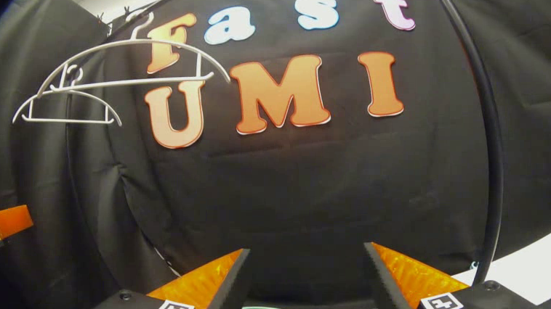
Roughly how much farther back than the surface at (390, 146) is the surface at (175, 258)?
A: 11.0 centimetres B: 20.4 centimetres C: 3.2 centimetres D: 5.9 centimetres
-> B
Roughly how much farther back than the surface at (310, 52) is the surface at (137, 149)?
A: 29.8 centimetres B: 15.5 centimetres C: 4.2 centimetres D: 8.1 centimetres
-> B
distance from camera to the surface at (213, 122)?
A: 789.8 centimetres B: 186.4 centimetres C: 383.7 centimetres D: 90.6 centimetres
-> D
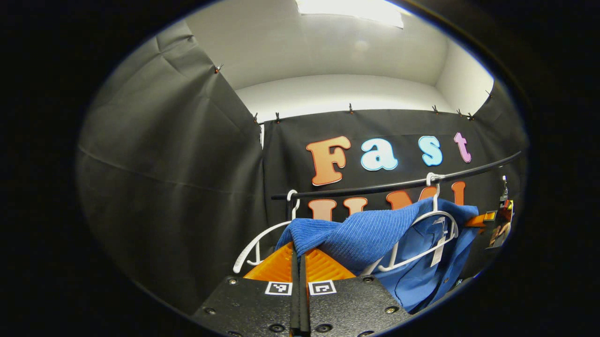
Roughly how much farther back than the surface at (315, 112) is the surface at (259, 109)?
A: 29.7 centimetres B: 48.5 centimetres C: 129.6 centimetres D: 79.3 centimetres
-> D
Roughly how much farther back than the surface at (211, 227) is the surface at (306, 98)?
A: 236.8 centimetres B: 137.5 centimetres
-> B
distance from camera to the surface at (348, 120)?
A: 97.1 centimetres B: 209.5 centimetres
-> A
